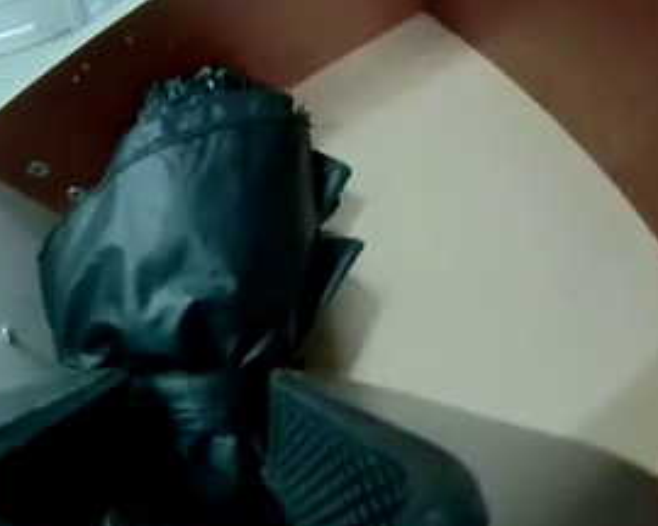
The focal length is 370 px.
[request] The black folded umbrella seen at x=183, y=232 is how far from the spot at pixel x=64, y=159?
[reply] 4.0 in
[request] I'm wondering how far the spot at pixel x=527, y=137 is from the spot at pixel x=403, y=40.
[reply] 3.5 in
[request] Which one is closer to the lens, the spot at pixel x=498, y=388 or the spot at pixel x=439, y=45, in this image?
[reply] the spot at pixel x=498, y=388
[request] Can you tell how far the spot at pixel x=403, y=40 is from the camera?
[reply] 7.9 in
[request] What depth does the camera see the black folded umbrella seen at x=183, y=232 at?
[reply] 4.3 in
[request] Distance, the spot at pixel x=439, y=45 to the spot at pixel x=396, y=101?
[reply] 2.0 in
